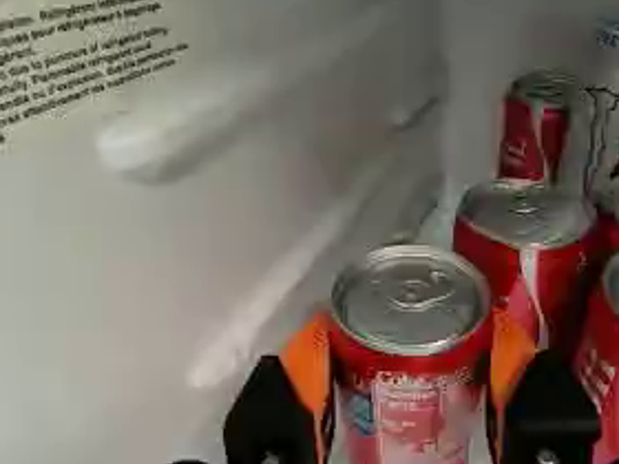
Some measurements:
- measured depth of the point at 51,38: 5 inches
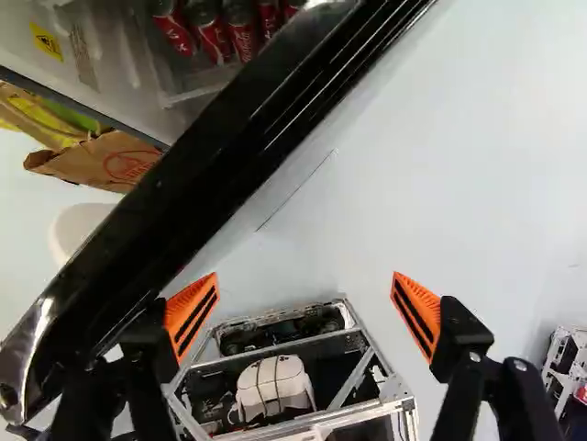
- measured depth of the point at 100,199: 34 inches
